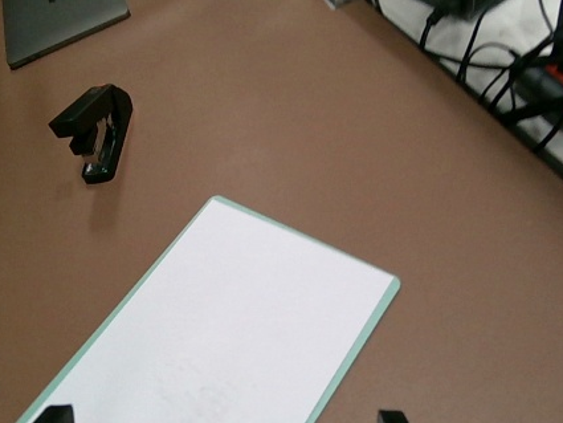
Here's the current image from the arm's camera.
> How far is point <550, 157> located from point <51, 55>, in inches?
28.7 inches
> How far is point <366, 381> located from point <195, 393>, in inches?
5.5 inches
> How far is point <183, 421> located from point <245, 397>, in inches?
2.1 inches
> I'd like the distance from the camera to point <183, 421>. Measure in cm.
40.4 centimetres
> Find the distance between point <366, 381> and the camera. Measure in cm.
39.7 centimetres
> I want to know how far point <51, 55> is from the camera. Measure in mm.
815 millimetres
